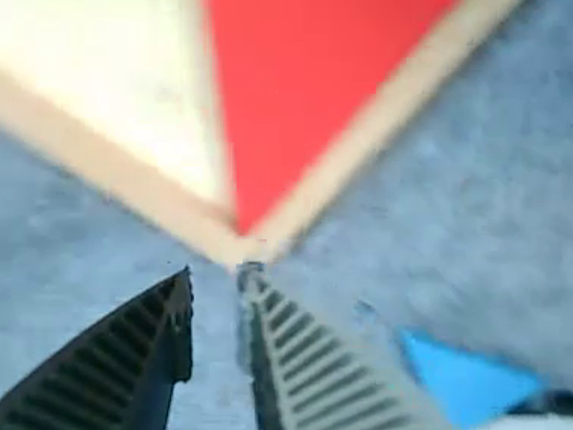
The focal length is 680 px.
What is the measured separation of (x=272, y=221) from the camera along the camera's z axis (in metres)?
0.170

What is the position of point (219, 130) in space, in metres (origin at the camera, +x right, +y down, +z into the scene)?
(-0.016, -0.020, 0.163)

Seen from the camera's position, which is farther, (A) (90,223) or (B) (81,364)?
(A) (90,223)

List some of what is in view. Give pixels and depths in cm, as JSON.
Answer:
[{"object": "red triangle", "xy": [337, 40], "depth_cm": 14.7}]

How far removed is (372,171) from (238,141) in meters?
0.037

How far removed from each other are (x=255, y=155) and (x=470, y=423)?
0.114 meters

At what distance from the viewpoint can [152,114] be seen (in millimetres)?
160

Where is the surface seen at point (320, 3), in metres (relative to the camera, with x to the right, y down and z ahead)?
(0.007, -0.044, 0.143)

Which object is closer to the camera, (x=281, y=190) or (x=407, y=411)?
(x=407, y=411)

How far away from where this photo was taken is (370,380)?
99mm

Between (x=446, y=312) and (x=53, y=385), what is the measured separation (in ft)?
0.418

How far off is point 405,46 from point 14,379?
146 mm

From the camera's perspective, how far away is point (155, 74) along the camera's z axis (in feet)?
0.508

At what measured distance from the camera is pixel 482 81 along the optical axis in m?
0.164

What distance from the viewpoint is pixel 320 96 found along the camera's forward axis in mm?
154

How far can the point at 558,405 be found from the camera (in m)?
0.216

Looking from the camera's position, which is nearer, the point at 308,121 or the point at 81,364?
the point at 81,364

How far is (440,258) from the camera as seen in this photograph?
18.8 cm
